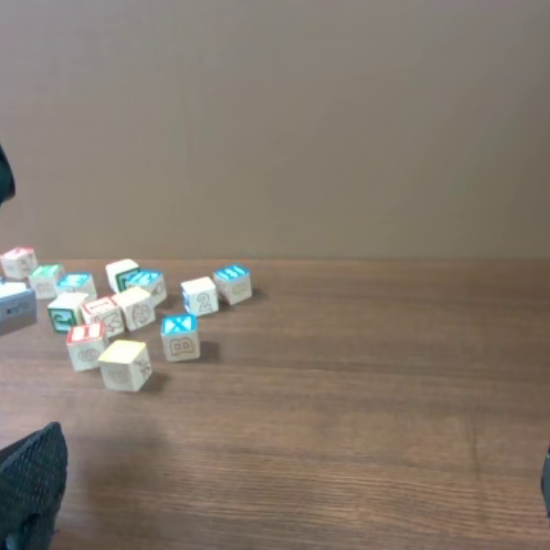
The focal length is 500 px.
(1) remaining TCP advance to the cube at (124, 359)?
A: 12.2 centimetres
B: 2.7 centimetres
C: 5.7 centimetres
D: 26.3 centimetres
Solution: D: 26.3 centimetres
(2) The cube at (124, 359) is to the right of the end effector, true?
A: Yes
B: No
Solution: B: No
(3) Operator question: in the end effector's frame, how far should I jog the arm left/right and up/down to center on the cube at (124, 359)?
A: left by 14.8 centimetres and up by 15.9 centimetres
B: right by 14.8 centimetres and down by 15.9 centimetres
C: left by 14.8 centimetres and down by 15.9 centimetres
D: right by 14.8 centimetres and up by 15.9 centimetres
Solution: C: left by 14.8 centimetres and down by 15.9 centimetres
